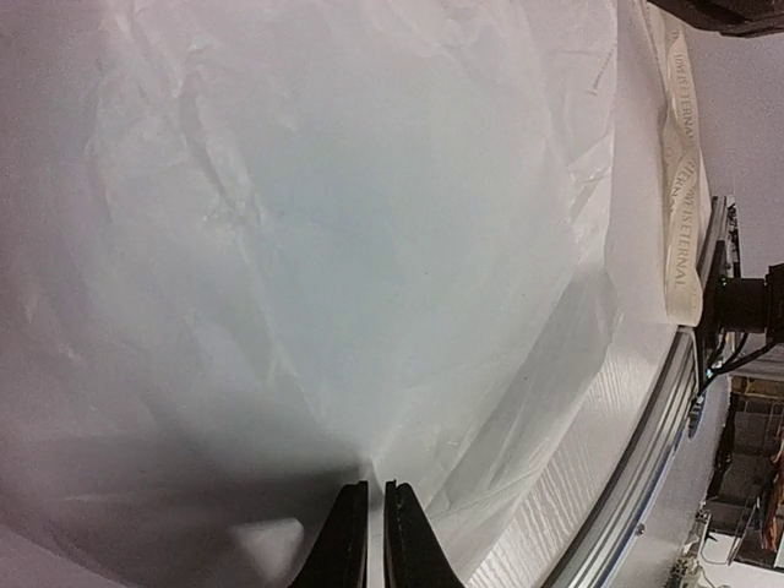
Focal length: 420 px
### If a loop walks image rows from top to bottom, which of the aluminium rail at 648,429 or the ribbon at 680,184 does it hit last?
The aluminium rail.

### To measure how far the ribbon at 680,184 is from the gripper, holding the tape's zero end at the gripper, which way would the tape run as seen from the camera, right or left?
Right.

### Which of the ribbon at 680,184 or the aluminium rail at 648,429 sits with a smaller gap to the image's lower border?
The aluminium rail.

